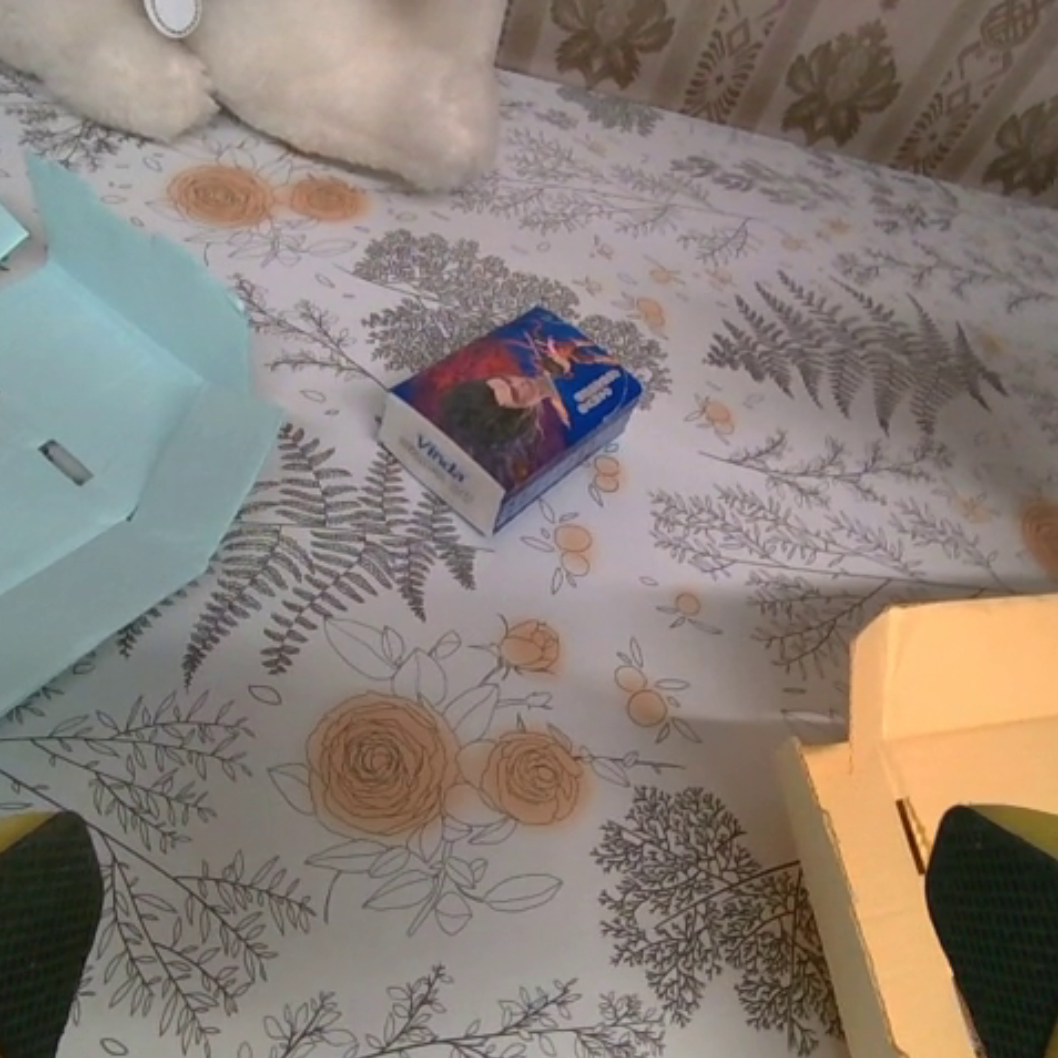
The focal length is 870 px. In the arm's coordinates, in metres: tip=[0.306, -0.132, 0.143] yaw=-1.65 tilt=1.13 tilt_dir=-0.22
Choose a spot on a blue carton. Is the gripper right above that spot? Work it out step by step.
Blue carton: pixel (493, 422)
Going straight down, the gripper lands at: (359, 1026)
Offset right in the picture ≈ 0.023 m
Offset up in the picture ≈ 0.160 m
Picture right, in the arm's axes = (cos(yaw), sin(yaw)) = (cos(-1.65), sin(-1.65)) = (-0.079, -0.997)
Picture up, in the arm's axes = (-sin(yaw), cos(yaw)) = (0.997, -0.079)
Move = offset right * picture right + offset up * picture up = 0.023 * (-0.079, -0.997) + 0.160 * (0.997, -0.079) = (0.158, -0.036) m
Goal = tip + move = (0.306, -0.132) + (0.158, -0.036) = (0.464, -0.168) m
Length of the move = sqrt(0.158^2 + (-0.036)^2) = 0.162 m
Lined up (within 0.02 m)? 0.162 >= 0.02, so no
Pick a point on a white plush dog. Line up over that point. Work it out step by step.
White plush dog: pixel (369, 83)
Going straight down, the gripper lands at: (359, 1026)
Offset right in the picture ≈ -0.031 m
Offset up in the picture ≈ 0.305 m
Picture right, in the arm's axes = (cos(yaw), sin(yaw)) = (cos(-1.65), sin(-1.65)) = (-0.079, -0.997)
Picture up, in the arm's axes = (-sin(yaw), cos(yaw)) = (0.997, -0.079)
Move = offset right * picture right + offset up * picture up = -0.031 * (-0.079, -0.997) + 0.305 * (0.997, -0.079) = (0.307, 0.007) m
Goal = tip + move = (0.306, -0.132) + (0.307, 0.007) = (0.613, -0.125) m
Length of the move = sqrt(0.307^2 + 0.007^2) = 0.307 m
Lined up already (within 0.02 m)? 0.307 >= 0.02, so no
